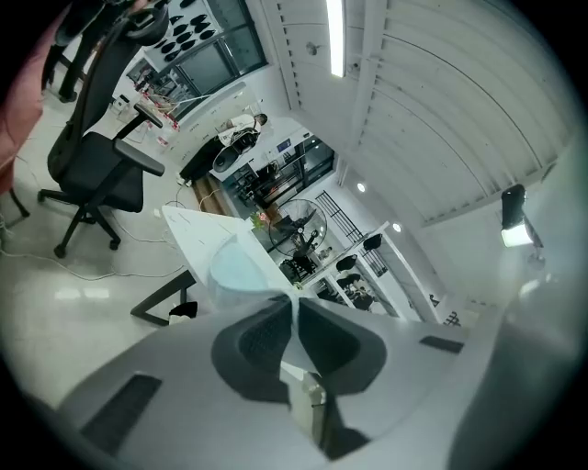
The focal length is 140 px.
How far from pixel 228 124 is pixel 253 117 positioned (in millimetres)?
494

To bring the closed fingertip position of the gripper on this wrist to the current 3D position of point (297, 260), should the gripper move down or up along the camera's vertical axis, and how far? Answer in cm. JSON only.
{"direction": "down", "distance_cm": 64.2}

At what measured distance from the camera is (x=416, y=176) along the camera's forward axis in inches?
60.91

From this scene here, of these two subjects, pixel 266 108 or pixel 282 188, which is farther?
pixel 282 188

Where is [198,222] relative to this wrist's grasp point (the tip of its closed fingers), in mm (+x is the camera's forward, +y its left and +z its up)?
(344, 355, 85)

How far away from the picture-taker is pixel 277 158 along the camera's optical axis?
4064mm

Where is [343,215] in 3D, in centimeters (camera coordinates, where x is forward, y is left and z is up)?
(762.5, -284.9, 91.2)

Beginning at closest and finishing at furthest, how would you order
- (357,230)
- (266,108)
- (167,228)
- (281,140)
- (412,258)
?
(167,228) < (266,108) < (281,140) < (412,258) < (357,230)

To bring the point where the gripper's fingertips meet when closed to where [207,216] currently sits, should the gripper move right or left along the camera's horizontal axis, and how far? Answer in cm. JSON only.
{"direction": "left", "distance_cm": 37.7}

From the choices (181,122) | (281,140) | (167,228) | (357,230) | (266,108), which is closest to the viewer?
(167,228)

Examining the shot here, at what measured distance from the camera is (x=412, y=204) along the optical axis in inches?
75.93

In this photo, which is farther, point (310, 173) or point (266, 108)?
point (310, 173)

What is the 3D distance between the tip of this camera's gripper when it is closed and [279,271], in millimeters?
908

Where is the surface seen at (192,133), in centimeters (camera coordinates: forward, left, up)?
(171.3, 166.9, 162.4)

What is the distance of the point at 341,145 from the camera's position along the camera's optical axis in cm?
239.8

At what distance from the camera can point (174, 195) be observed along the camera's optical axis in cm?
148.0

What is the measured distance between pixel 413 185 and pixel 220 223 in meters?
2.543

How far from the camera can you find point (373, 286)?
1.856 metres

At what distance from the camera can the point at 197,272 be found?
0.312 m

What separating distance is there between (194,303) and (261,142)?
3607 mm

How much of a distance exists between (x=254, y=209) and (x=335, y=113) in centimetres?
345.1

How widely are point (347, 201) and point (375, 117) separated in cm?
650.8

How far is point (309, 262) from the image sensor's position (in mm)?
3064

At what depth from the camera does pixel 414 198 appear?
181.8 cm

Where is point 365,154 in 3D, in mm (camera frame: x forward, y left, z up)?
(2236, -1348, 1437)

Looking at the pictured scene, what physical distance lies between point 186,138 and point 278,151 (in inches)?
102.99

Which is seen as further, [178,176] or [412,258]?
[412,258]
